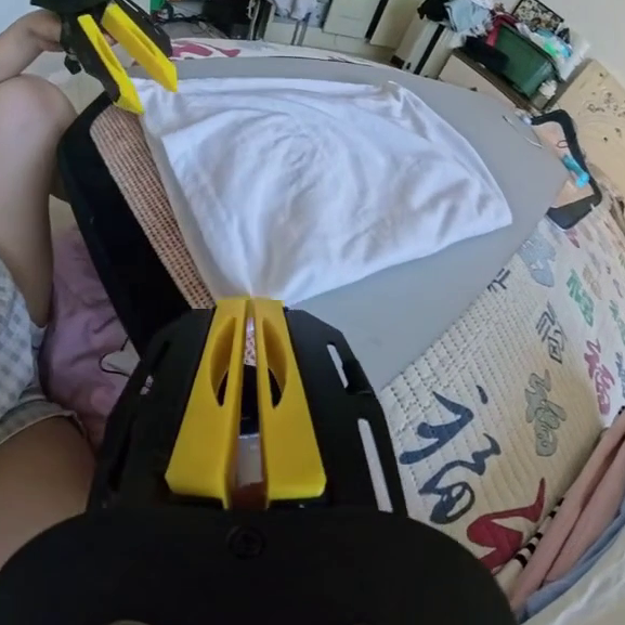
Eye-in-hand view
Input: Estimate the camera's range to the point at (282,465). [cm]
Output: Roughly 6.3 cm.
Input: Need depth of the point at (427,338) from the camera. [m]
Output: Roughly 0.296 m.
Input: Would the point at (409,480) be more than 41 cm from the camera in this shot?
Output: no
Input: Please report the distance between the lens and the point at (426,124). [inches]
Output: Somewhere near 18.9 in.
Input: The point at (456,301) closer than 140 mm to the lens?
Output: no
